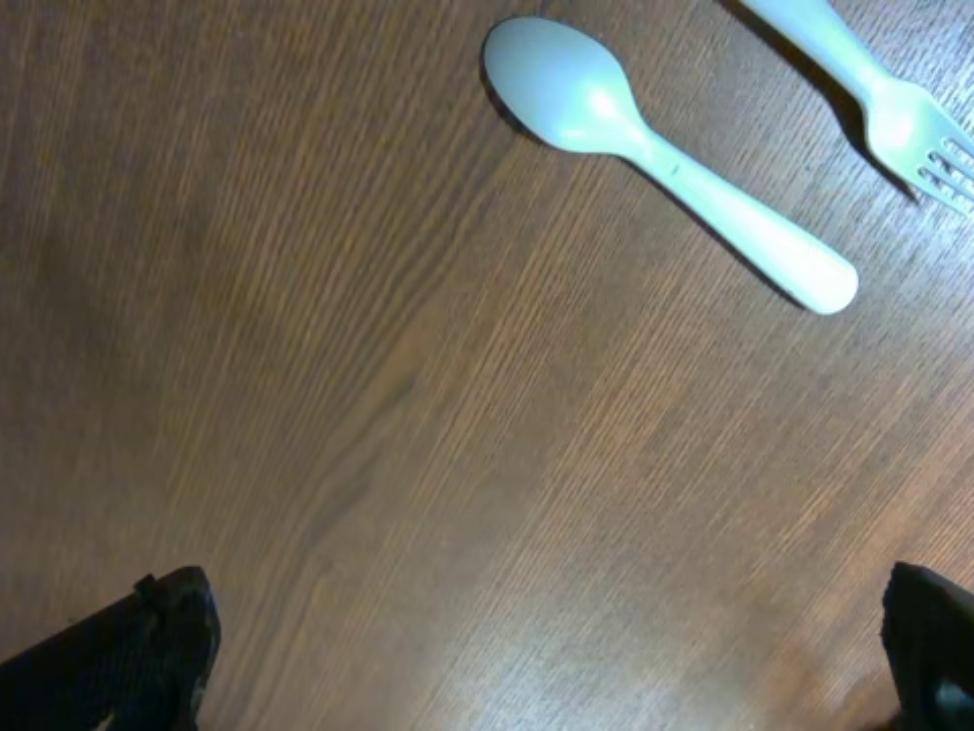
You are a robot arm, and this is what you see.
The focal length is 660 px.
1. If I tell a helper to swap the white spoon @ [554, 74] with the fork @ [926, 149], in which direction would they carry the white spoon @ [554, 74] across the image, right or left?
right
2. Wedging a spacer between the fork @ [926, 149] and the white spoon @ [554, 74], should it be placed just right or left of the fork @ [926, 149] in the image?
left
